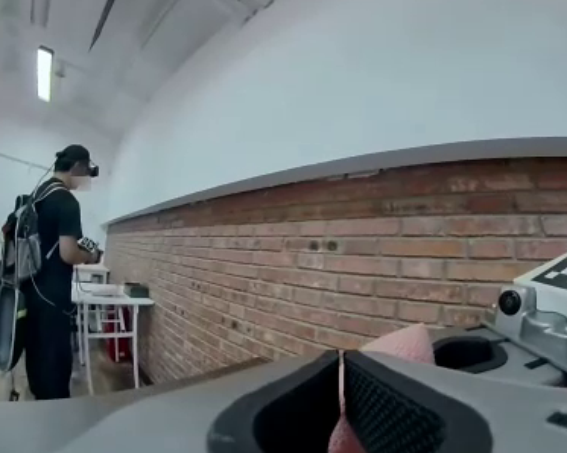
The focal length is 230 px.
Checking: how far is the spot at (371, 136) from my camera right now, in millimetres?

552 millimetres

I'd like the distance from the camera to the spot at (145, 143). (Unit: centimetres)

232.9 centimetres

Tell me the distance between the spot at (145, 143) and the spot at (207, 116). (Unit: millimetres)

1484 millimetres

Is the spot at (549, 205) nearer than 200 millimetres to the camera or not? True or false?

false

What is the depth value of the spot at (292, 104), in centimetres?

79.7 centimetres

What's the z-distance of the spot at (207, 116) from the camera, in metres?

1.299 metres

